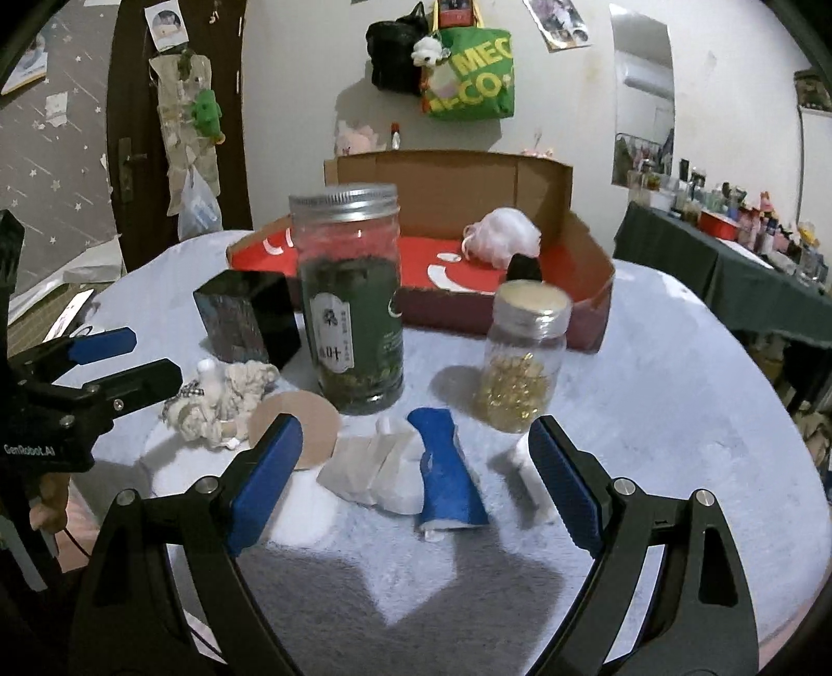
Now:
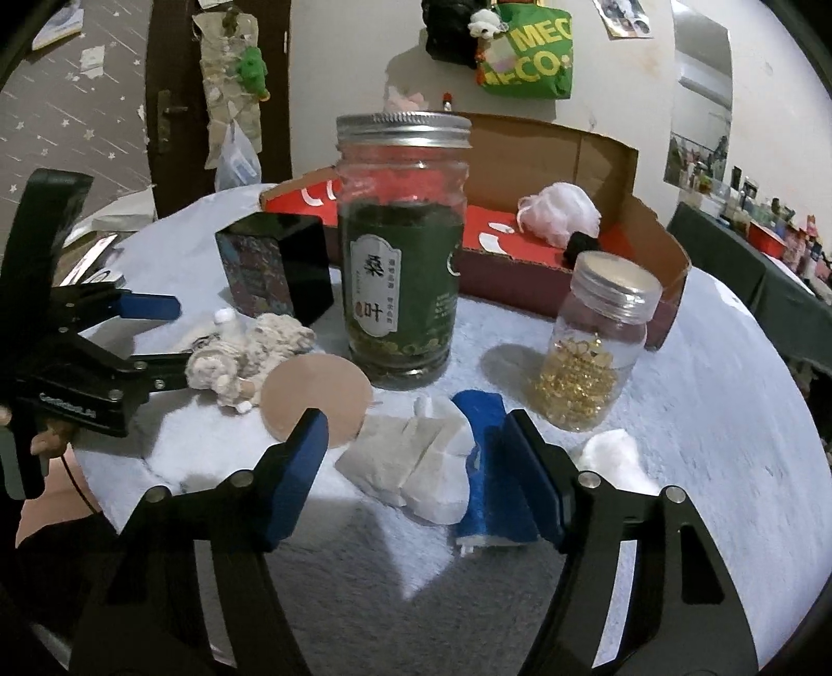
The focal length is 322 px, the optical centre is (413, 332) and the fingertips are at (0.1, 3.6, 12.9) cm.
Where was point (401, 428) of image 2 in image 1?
[366, 444]
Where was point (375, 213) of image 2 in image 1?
[326, 276]
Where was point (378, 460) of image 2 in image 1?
[350, 471]
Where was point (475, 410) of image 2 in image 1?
[426, 424]
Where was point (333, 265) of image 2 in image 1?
[297, 311]
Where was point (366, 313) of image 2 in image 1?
[328, 355]
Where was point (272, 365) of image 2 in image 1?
[251, 404]
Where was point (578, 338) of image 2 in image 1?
[511, 354]
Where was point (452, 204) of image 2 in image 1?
[388, 261]
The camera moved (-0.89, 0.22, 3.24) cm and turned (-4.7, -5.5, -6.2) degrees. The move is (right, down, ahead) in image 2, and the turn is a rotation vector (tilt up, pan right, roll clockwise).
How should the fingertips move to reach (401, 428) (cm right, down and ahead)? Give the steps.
In image 1: (366, 444)
Lens distortion: too large to triangulate
Depth ≈ 12.8 cm
Right of the camera = (x − centre x) × depth / focal length = (401 − 413) × 12.8 / 322 = -0.5 cm
Down from the camera = (y − centre y) × depth / focal length = (428 − 332) × 12.8 / 322 = 3.8 cm
Offset = (right, down, depth) − fingertips = (-0.5, 3.8, 12.8) − (0.1, 3.6, 12.9) = (-0.6, 0.2, -0.1) cm
Would closing now pinch that exact spot? yes
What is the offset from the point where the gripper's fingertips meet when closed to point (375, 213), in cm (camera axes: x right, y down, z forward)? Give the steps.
In image 1: (326, 276)
Lens distortion: too large to triangulate
Depth ≈ 11.2 cm
Right of the camera ≈ -1.4 cm
Down from the camera ≈ -4.3 cm
Offset = (right, down, depth) − fingertips = (-1.4, -4.3, 11.2) − (0.1, 3.6, 12.9) = (-1.5, -7.9, -1.7) cm
Would closing now pinch that exact spot? no
